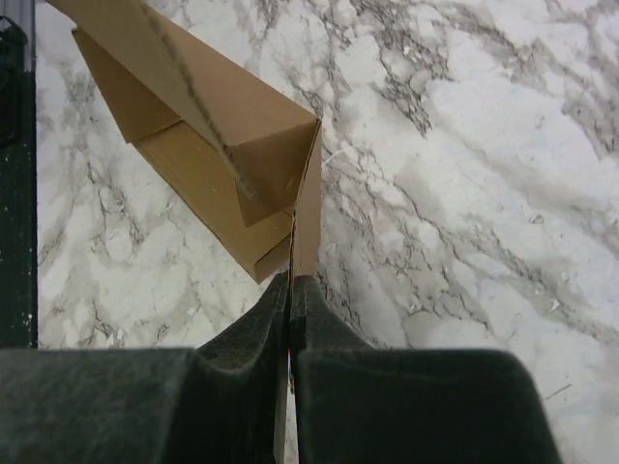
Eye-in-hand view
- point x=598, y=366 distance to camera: 22.3 centimetres
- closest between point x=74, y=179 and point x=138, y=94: point x=138, y=94
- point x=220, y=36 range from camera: 40.5 centimetres
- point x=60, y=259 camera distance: 36.0 centimetres
